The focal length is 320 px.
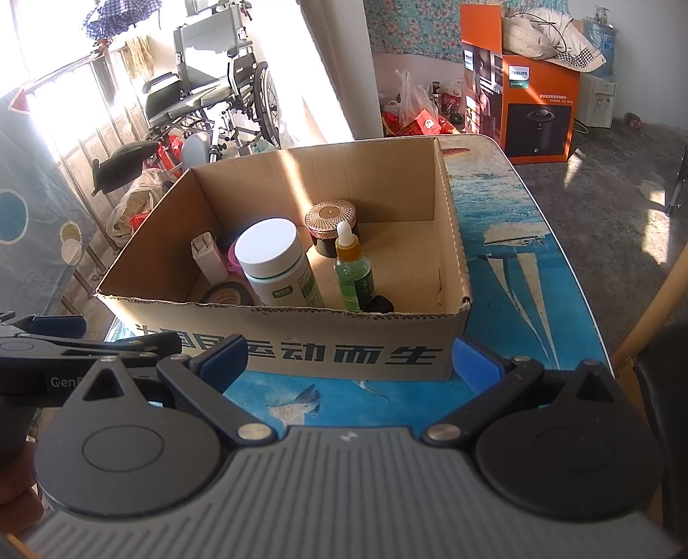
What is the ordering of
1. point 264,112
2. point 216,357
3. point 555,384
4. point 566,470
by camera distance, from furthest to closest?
1. point 264,112
2. point 216,357
3. point 555,384
4. point 566,470

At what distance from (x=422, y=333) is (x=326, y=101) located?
113.9cm

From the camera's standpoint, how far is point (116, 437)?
44 millimetres

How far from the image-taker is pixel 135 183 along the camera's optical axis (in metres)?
1.377

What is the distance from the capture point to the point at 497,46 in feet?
3.274

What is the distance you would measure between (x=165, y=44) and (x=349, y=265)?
2.226m

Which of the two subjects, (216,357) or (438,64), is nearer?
(216,357)

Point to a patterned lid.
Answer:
(330, 224)

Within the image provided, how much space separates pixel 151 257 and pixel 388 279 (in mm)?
269

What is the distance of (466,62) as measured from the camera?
1.339 metres

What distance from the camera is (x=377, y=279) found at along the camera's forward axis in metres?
0.351

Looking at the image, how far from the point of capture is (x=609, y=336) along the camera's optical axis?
0.701m

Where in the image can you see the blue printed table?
(508, 241)

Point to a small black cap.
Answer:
(381, 304)

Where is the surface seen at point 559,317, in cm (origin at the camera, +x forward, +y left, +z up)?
(27.6, -21.6, -5.6)

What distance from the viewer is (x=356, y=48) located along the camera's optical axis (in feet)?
3.739

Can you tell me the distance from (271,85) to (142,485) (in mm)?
1670

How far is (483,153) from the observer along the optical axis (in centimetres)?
51.4

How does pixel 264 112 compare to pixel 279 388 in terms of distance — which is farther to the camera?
pixel 264 112

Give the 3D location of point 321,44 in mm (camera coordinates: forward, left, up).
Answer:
(1001, 99, 815)
